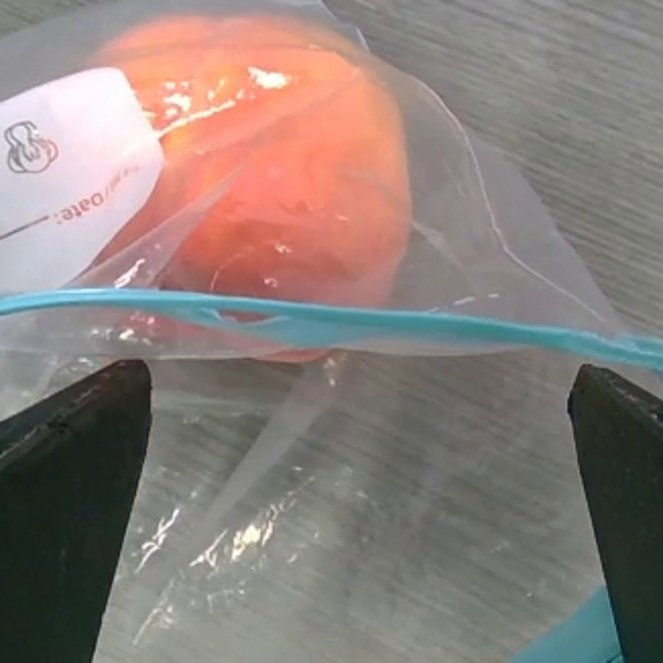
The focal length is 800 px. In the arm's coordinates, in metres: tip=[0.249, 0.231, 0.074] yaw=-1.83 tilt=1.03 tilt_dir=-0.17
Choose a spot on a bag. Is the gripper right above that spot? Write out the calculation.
Bag: at (177, 175)
Where the gripper would land: (391, 395)
Gap right in the image ≈ -0.027 m
Gap up in the image ≈ 0.036 m
Image right, in the arm's axes = (cos(yaw), sin(yaw)) = (cos(-1.83), sin(-1.83)) = (-0.256, -0.967)
Image up, in the arm's axes = (-sin(yaw), cos(yaw)) = (0.967, -0.256)
Move = gap right · image right + gap up · image up = -0.027 · (-0.256, -0.967) + 0.036 · (0.967, -0.256) = (0.042, 0.017) m
Goal = tip + move = (0.249, 0.231) + (0.042, 0.017) = (0.291, 0.248) m
Length of the move = √(0.042² + 0.017²) = 0.045 m
Lined up (within 0.02 m)? 0.045 ≥ 0.02, so no
